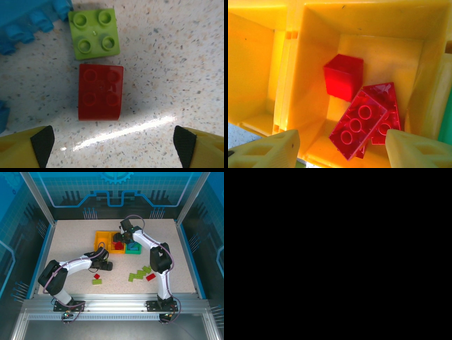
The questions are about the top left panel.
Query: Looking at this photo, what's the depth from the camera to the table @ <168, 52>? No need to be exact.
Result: 12 cm.
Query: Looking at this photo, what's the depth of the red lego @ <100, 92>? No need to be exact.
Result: 10 cm.
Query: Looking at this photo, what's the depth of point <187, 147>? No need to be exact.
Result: 8 cm.
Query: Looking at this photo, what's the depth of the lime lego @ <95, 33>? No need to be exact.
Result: 9 cm.
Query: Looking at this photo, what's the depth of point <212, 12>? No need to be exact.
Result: 13 cm.
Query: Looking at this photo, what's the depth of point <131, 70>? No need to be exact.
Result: 12 cm.
